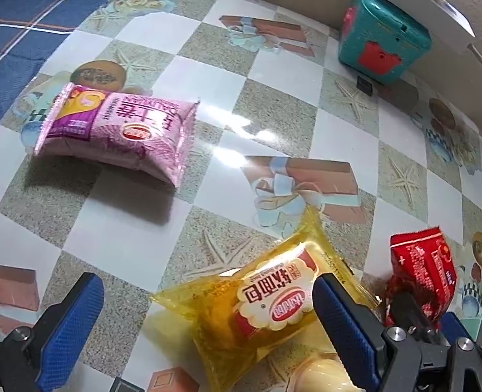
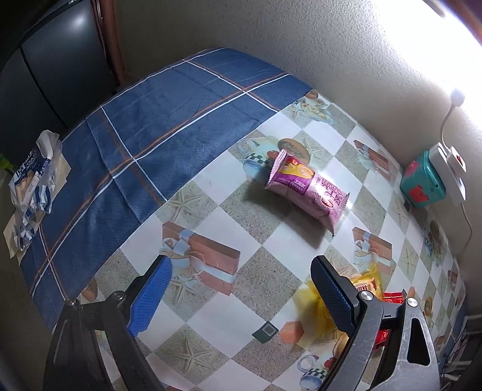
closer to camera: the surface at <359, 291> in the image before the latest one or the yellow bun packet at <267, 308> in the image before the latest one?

yellow bun packet at <267, 308> in the image before the latest one

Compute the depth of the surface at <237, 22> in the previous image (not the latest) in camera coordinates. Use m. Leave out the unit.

0.250

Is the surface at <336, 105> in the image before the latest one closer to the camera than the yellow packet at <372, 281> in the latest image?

No

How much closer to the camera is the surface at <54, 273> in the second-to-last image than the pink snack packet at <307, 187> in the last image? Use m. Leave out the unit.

0.051

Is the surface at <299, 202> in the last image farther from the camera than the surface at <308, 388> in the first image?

Yes

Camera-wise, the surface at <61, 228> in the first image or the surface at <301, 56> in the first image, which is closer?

surface at <61, 228> in the first image

